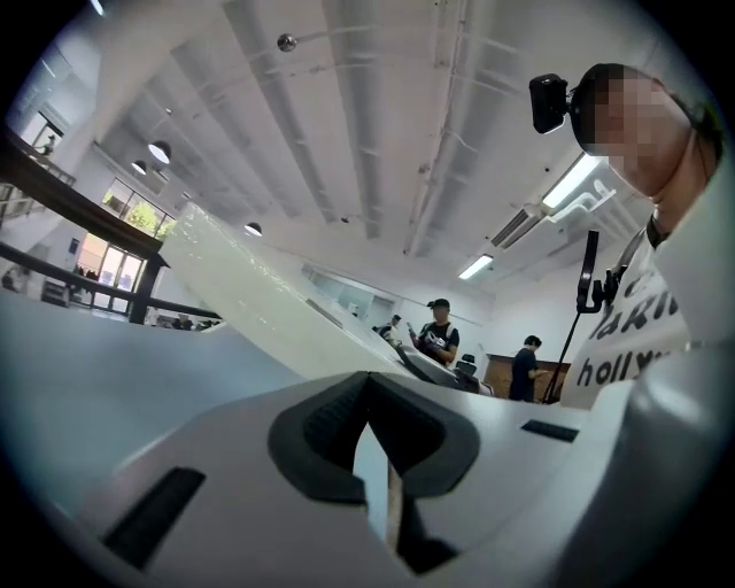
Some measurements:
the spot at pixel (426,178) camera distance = 225.8 cm
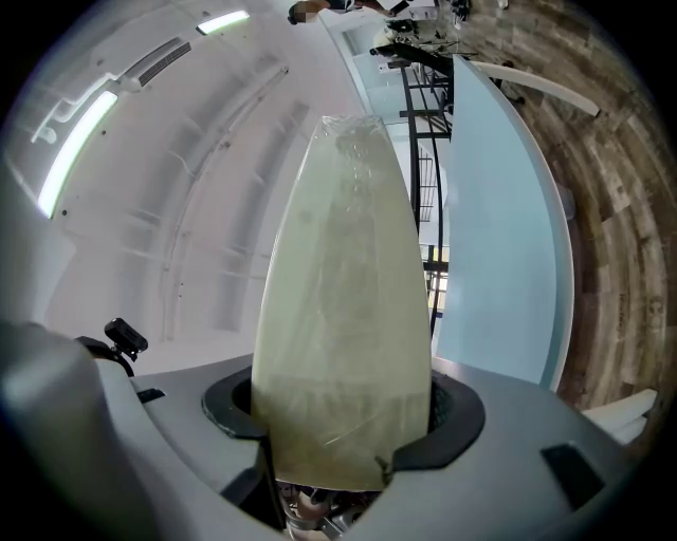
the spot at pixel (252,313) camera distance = 258.7 cm
